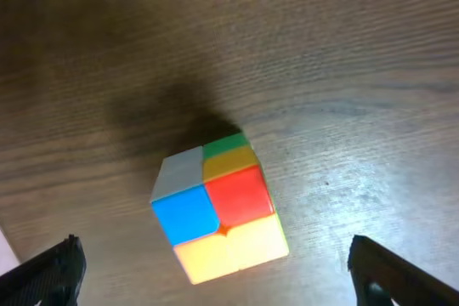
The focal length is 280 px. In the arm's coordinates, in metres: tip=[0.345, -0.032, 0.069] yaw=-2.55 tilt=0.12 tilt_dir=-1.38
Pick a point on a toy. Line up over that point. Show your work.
Toy: pixel (213, 207)
Going straight down, the gripper lands at: (207, 211)
Gap right in the image ≈ 0.003 m
Gap up in the image ≈ 0.003 m
Image right, in the arm's axes = (cos(yaw), sin(yaw)) = (cos(-2.55), sin(-2.55)) = (-0.830, -0.558)
Image up, in the arm's axes = (-sin(yaw), cos(yaw)) = (0.558, -0.830)
Move = gap right × image right + gap up × image up = 0.003 × (-0.830, -0.558) + 0.003 × (0.558, -0.830) = (-0.001, -0.004) m
Goal = tip + move = (0.345, -0.032) + (-0.001, -0.004) = (0.344, -0.036) m
Length of the move = √((-0.001)² + (-0.004)²) = 0.004 m
Lined up already (within 0.02 m)? 0.004 < 0.02, so yes
